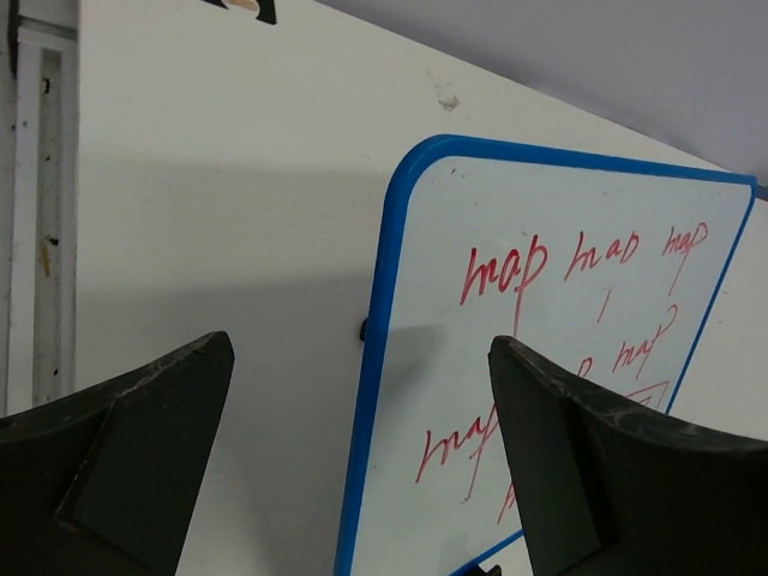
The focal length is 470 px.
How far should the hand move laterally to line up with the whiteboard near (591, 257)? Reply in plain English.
Measured left/right from the fingertips, the whiteboard near (591, 257) sits 9.9 centimeters to the right.
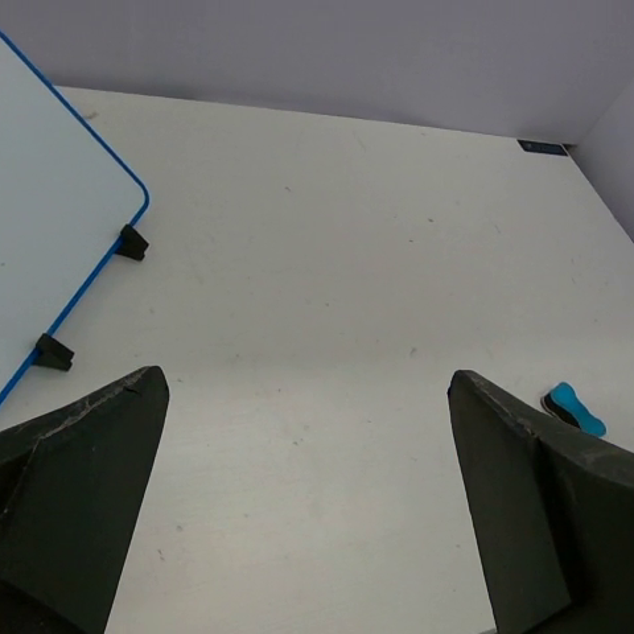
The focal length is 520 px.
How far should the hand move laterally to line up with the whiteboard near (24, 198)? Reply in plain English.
Measured left/right from the fingertips, the whiteboard near (24, 198) sits 26.0 centimeters to the left.
